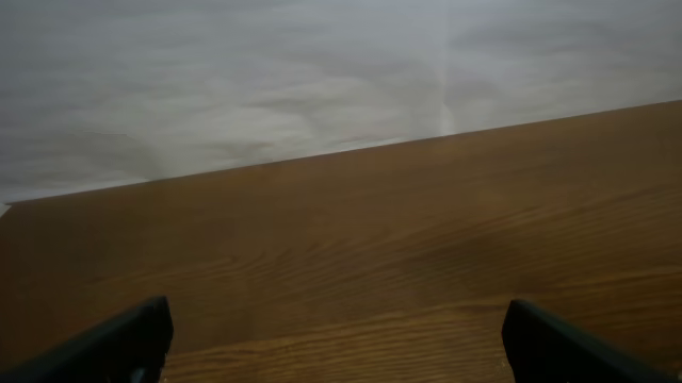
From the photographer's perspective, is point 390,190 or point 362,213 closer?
point 362,213

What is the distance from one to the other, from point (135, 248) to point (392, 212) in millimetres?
340

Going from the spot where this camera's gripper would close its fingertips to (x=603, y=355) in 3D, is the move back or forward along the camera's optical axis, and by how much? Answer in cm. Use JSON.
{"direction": "back", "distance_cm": 3.1}

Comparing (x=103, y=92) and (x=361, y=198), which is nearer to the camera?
(x=361, y=198)

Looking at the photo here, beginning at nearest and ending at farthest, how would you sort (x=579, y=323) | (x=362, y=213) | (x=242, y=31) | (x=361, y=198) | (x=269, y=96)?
1. (x=579, y=323)
2. (x=362, y=213)
3. (x=361, y=198)
4. (x=242, y=31)
5. (x=269, y=96)

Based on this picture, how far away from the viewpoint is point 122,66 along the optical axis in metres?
0.54

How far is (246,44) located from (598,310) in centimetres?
55.7

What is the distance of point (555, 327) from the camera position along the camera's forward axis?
2.99 inches

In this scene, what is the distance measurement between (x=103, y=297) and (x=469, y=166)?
0.52m

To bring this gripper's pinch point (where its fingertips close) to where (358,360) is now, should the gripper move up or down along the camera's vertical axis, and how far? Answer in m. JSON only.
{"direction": "down", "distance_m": 0.099}

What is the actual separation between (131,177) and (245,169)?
0.688 feet

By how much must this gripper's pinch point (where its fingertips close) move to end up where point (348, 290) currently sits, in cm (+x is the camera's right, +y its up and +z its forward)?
(1.5, -6.2, 24.6)

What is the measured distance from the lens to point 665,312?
27.9 cm

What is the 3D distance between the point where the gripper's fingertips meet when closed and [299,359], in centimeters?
21.4

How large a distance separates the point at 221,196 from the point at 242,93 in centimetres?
17.9

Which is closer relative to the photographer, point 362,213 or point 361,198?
point 362,213

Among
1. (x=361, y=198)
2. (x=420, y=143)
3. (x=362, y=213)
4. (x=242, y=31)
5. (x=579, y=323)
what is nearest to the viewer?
(x=579, y=323)

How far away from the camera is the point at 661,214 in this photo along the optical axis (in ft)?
1.27

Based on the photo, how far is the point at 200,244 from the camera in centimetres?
44.2

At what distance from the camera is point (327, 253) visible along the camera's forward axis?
0.40m

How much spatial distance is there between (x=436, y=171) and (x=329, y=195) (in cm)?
17.1

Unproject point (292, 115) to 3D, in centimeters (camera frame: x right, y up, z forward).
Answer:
(-7.2, 13.6, 61.1)

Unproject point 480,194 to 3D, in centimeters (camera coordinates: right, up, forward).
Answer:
(19.8, -0.2, 46.6)

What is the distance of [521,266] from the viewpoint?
34.2 centimetres

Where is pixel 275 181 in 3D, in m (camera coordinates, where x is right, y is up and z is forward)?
(-0.096, 0.018, 0.573)

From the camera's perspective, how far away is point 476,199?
45.7cm

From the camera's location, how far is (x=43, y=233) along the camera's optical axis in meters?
0.52
